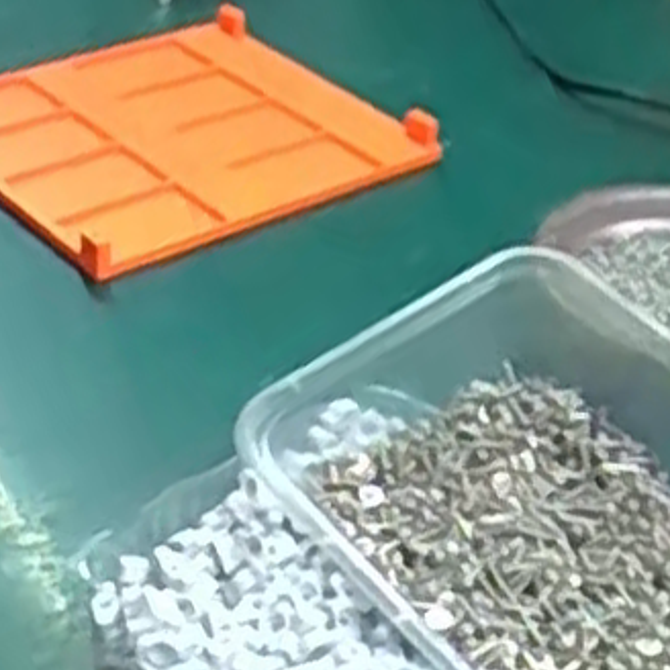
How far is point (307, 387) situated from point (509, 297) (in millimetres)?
63

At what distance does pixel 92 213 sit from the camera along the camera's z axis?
57.1 cm

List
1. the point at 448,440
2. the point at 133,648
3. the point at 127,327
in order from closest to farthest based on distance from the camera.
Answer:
the point at 133,648, the point at 448,440, the point at 127,327

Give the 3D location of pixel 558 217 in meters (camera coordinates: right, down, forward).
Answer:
(0.086, -0.045, 0.553)

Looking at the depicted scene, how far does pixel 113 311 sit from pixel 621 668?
0.265 m

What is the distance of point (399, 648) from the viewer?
0.362 metres

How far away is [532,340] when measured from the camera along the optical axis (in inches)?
15.74

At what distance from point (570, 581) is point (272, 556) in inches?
3.08

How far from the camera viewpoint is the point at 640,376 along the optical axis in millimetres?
387

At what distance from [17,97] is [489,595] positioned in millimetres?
391

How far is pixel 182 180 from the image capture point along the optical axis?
59.3 centimetres

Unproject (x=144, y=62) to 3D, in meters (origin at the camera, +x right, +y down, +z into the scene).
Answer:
(-0.094, -0.133, 0.683)

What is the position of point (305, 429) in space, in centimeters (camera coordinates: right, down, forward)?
(-0.8, 2.7, 39.9)

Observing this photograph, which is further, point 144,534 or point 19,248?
point 19,248

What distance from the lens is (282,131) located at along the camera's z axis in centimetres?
63.8

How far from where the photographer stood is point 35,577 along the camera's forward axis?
1.328ft

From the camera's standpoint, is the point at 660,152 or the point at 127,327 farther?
the point at 660,152

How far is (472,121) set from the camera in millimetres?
661

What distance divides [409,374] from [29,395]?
15.2cm

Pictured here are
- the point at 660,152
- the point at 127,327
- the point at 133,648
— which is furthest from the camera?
the point at 660,152

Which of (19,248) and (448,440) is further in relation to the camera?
(19,248)

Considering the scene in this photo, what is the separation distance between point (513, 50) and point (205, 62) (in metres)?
0.152

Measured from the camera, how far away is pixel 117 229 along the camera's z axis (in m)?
0.556
